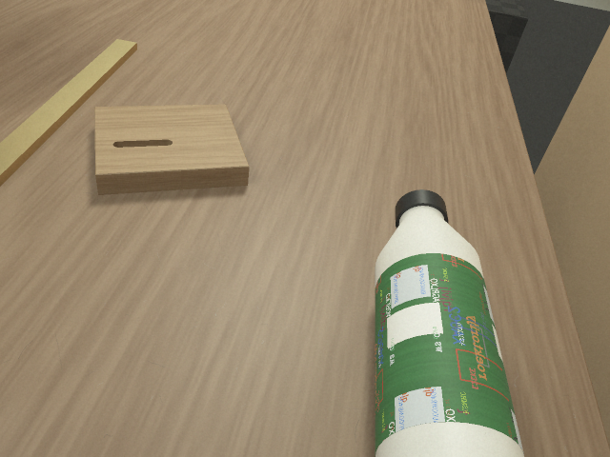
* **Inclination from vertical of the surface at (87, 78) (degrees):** 90 degrees
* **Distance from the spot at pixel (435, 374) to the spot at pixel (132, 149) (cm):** 24.1 cm
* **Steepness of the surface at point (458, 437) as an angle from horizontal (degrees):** 10 degrees
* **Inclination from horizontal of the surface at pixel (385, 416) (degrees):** 73 degrees
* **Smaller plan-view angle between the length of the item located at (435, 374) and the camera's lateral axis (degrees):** 84 degrees
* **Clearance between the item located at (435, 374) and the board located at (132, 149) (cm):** 10.0 cm
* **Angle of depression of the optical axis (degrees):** 40 degrees
